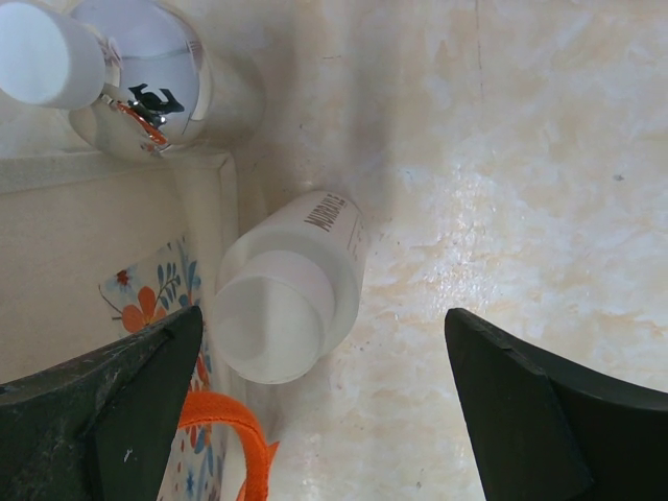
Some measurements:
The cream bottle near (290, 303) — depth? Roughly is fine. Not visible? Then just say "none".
16 centimeters

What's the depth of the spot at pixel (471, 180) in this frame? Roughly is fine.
28 centimeters

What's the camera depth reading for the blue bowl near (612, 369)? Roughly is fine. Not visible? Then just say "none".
none

